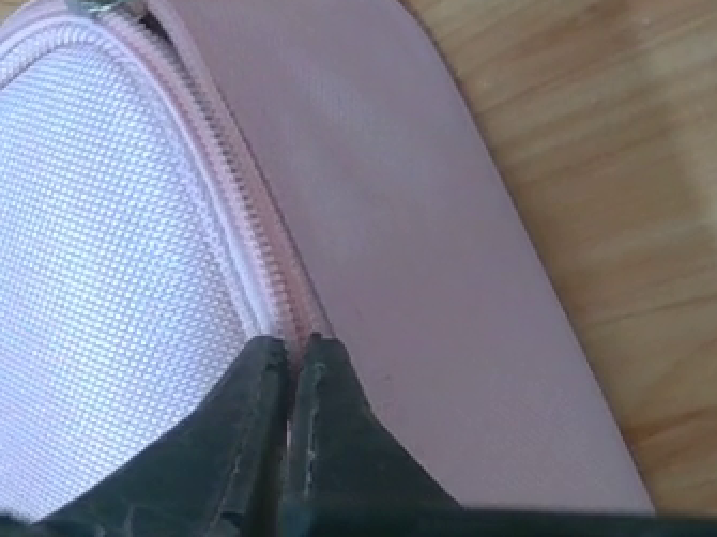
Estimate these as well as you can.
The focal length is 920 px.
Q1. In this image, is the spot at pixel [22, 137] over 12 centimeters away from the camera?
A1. yep

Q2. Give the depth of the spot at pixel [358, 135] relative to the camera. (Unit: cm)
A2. 18.5 centimeters

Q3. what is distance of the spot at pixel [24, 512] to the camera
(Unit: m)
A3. 0.187 meters

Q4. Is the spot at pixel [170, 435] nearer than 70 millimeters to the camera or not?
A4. nope

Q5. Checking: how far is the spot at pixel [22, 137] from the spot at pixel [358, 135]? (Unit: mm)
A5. 65 millimeters

